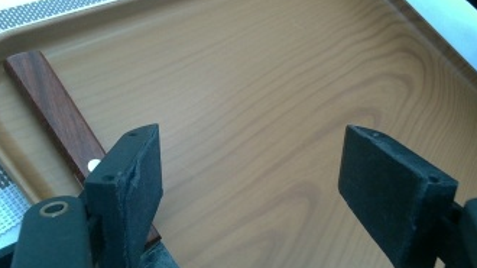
| distance between the wooden tray at (x=252, y=58) and the dark wooden handle at (x=31, y=73) | 13cm |
| greater camera distance (the dark wooden handle at (x=31, y=73), the wooden tray at (x=252, y=58)) | the wooden tray |
